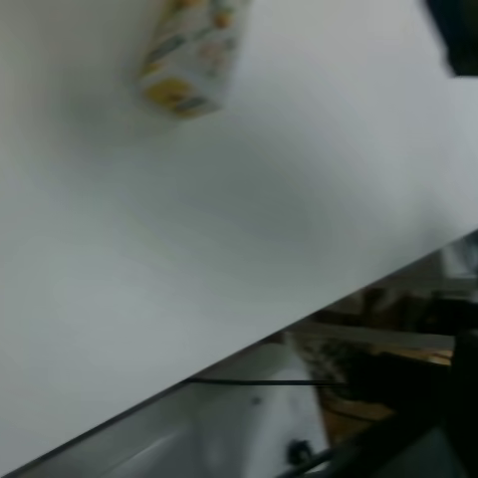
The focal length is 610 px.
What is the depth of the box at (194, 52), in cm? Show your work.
Physical size ≈ 5.0 cm
Opposite edges: (151, 40), (232, 64)
Size in pixels = √((232 - 151)² + (64 - 40)²) = 84 px
Distance from the camera = focal length · physical size / size in pixels = 610 · 5.0 / 84 = 36.3 cm
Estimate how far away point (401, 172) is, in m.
0.525
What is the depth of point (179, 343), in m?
0.382
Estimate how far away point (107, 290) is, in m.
0.352
